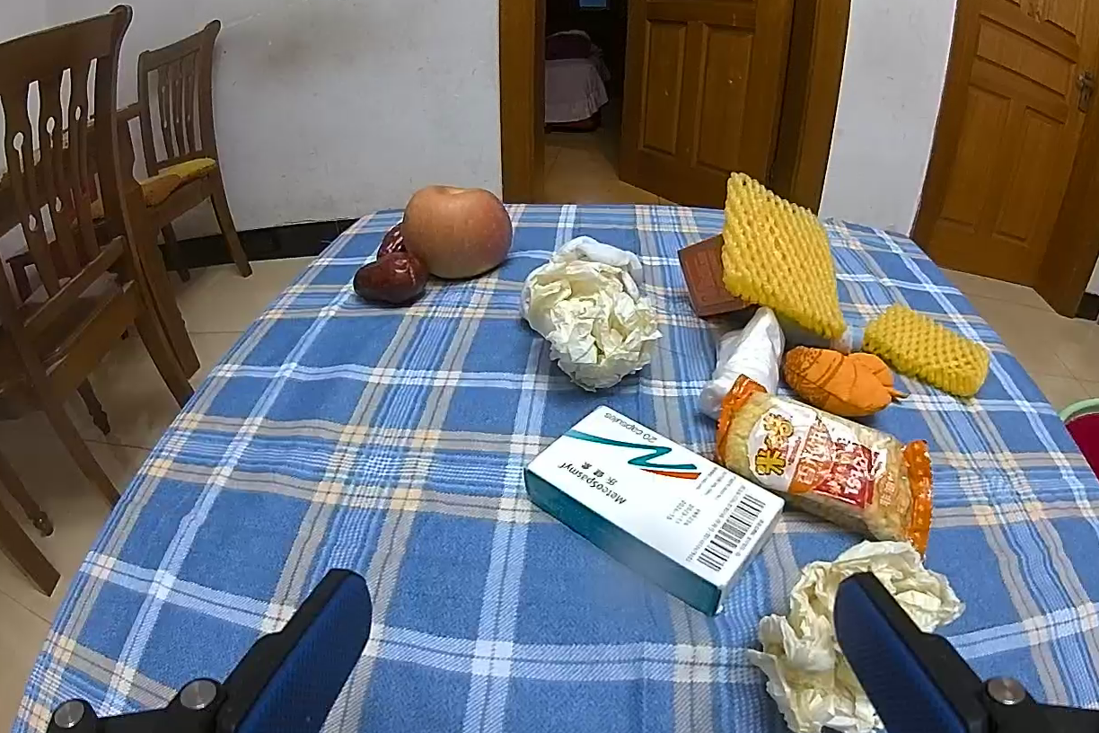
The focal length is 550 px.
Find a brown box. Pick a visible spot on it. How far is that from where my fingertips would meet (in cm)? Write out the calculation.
Where the fingertips would meet: at (605, 559), depth ≈ 13.1 cm
Brown box: at (708, 280), depth ≈ 31.6 cm
Ahead = object depth - fingertip depth = 31.6 - 13.1 = 18.5 cm
Right of the fingertips ≈ 6.1 cm
Down from the fingertips ≈ -11.5 cm
Total distance = √(ahead² + right² + down²) = √(18.5² + 6.1² + (-11.5)²) = 22.6 cm
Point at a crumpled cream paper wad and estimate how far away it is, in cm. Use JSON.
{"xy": [812, 666], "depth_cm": 13.5}
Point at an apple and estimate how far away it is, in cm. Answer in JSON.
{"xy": [459, 231], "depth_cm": 33.7}
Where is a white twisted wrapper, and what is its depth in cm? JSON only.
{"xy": [744, 361], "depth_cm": 25.9}
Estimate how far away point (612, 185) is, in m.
2.28
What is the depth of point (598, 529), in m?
0.20
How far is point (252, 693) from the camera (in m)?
0.06
